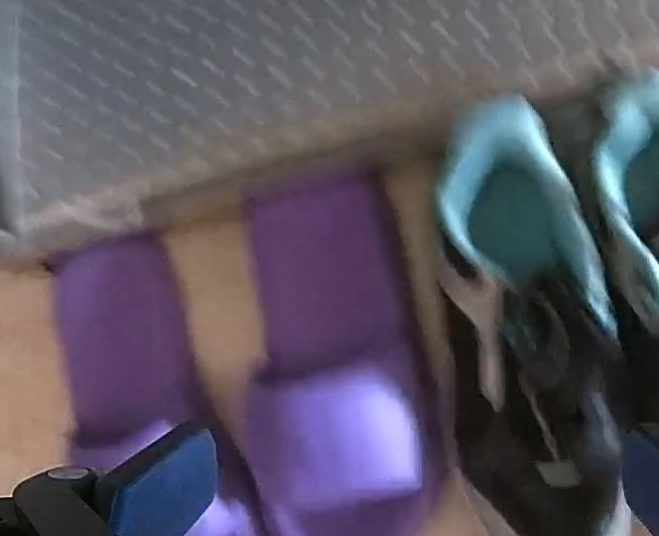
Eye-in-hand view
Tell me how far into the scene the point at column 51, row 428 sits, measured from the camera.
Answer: 48.7 cm
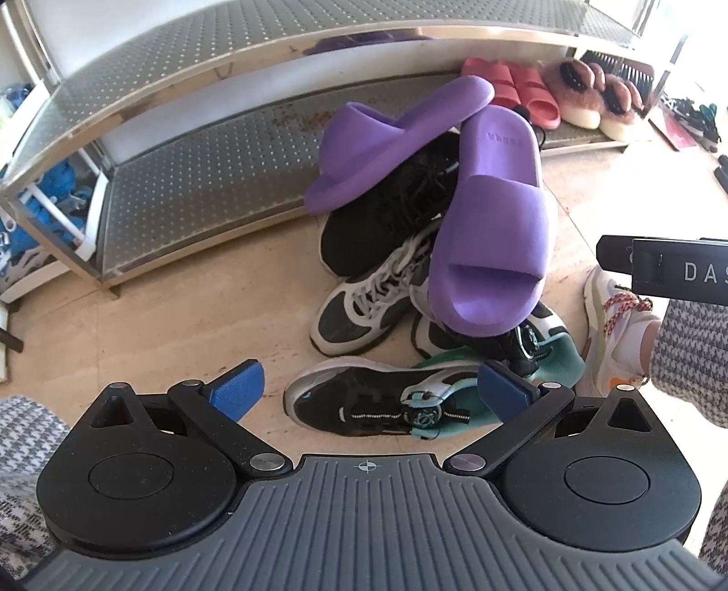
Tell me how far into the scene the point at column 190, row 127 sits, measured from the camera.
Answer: 57.3 cm
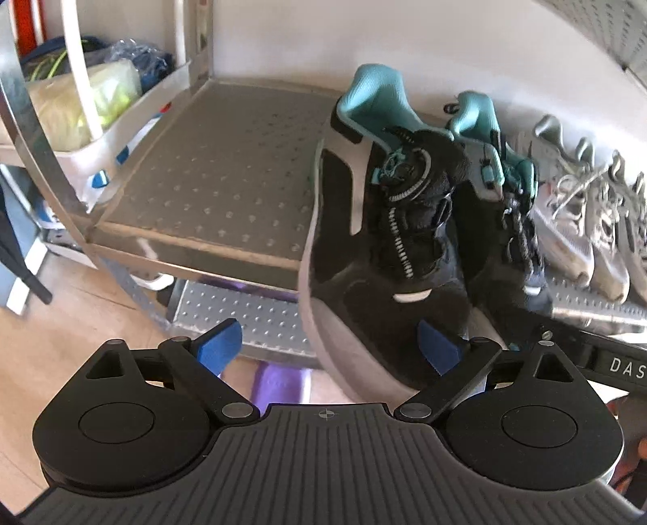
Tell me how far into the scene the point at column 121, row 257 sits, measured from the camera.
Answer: 21.2 cm
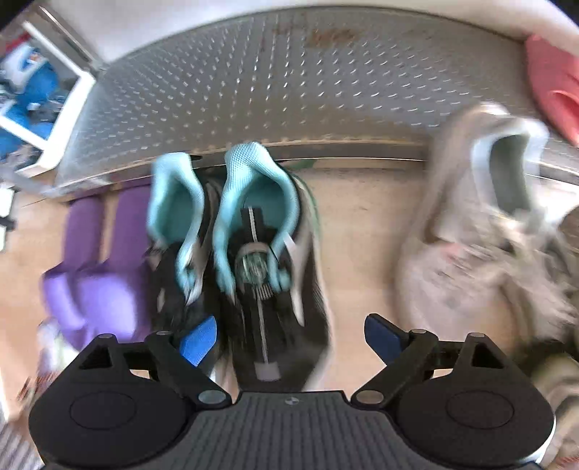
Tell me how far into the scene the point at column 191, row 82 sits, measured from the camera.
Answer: 30.6 cm
